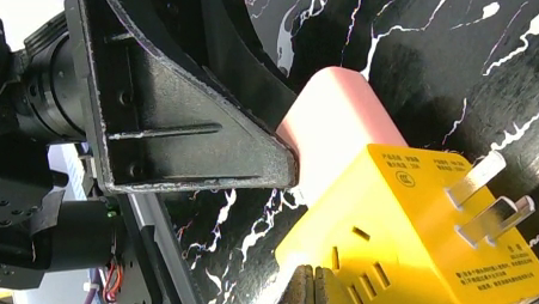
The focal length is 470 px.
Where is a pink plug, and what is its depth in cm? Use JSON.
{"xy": [337, 115], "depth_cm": 16.8}
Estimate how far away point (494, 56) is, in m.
0.171
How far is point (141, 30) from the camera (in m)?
0.176
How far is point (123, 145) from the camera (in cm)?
19.5
